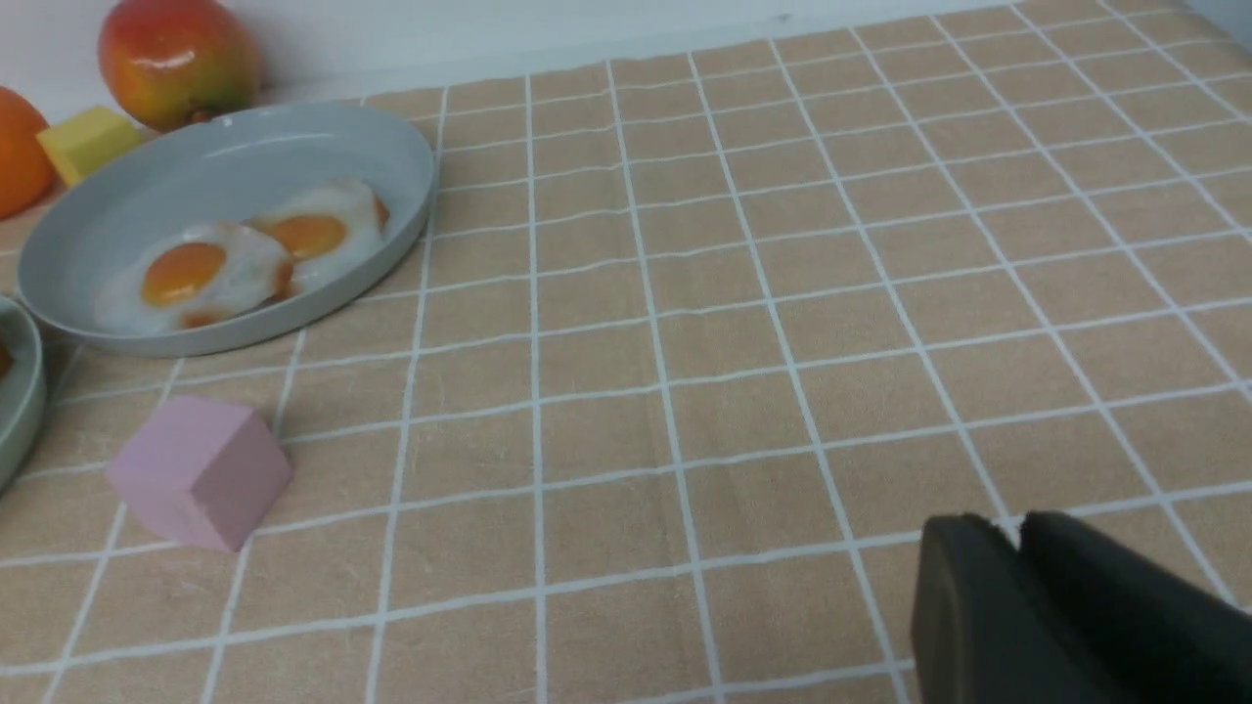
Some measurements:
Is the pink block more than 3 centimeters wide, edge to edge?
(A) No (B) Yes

B

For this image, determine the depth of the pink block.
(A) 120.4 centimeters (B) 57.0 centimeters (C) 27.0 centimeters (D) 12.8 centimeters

C

